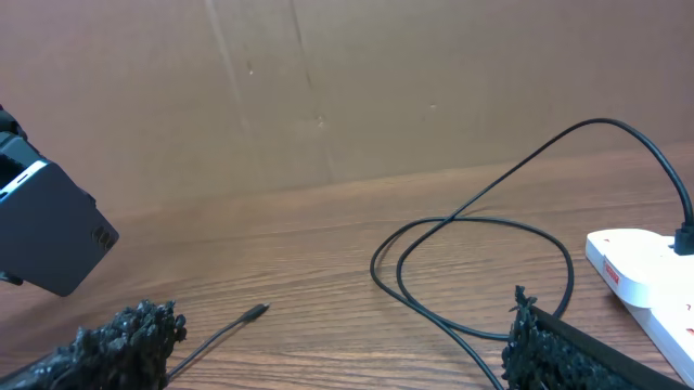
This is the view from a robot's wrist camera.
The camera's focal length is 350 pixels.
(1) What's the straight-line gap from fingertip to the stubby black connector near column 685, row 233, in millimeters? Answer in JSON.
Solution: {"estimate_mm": 313}
